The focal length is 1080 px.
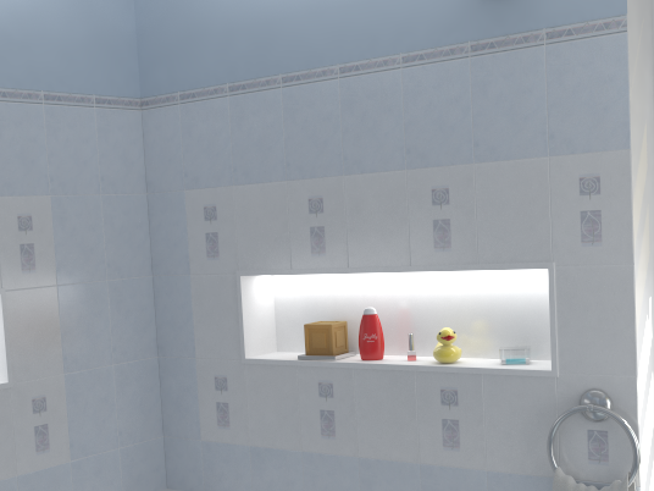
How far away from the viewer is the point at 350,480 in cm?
386

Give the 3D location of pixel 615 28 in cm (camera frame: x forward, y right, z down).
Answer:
(324, 83, -62)

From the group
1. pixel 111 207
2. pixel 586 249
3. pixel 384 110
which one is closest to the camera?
pixel 586 249

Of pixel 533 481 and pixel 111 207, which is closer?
pixel 533 481

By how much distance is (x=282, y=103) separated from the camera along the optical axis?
3962 millimetres

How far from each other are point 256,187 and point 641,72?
56.3 inches

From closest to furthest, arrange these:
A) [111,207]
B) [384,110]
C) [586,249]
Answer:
[586,249] < [384,110] < [111,207]

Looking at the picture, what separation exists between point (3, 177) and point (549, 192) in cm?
188

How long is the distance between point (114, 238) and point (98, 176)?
0.25 metres

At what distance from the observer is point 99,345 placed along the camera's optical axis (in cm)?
414

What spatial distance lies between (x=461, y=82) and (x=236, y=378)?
1.43 m

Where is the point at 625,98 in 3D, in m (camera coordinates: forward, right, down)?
(3.23, 0.86, -0.42)

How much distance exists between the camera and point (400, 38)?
366 centimetres

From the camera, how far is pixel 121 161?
4274 mm

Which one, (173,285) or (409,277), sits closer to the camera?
(409,277)

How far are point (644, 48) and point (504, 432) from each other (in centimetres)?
125

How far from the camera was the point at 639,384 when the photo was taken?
3259mm

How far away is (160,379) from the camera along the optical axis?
14.4ft

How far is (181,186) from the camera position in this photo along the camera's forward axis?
4271mm

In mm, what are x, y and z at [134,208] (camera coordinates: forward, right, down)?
(4324, -771, -149)

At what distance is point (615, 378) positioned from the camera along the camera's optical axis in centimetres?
328

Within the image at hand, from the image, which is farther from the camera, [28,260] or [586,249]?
[28,260]

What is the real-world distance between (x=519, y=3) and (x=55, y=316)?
1.96 m
